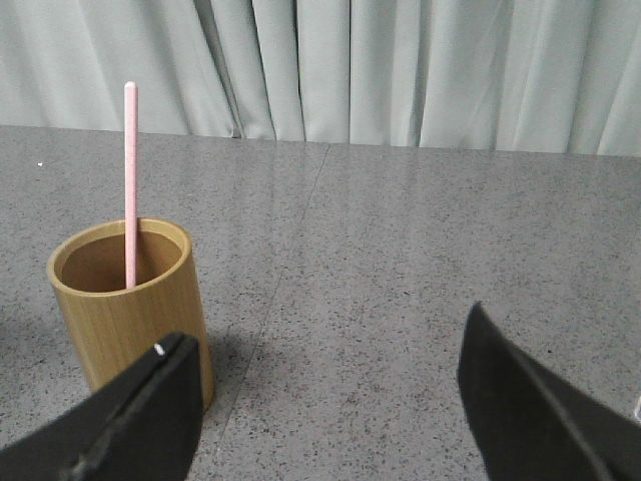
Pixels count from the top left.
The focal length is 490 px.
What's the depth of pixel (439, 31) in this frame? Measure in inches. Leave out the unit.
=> 26.7
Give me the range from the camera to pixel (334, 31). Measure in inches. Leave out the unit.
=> 27.3
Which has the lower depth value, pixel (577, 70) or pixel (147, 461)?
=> pixel (147, 461)
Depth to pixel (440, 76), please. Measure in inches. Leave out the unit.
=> 27.9
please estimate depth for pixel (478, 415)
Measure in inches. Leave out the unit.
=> 4.1
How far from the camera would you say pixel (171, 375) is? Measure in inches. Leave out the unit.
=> 3.8
